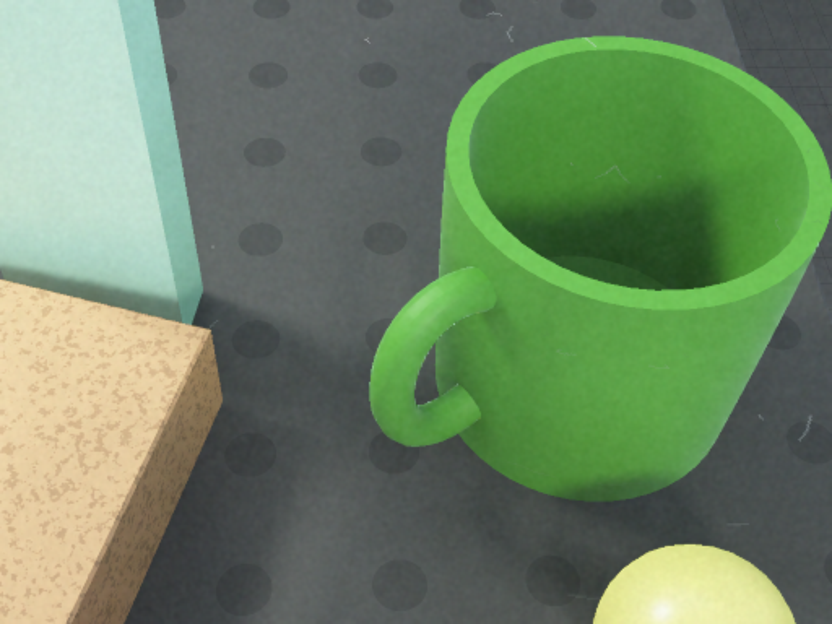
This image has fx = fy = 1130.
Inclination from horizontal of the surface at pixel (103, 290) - 90°
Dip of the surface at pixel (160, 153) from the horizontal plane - 90°
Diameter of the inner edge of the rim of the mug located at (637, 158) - 7.3 cm
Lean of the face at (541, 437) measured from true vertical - 2°
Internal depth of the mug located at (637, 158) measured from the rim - 7.3 cm
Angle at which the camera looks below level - 52°
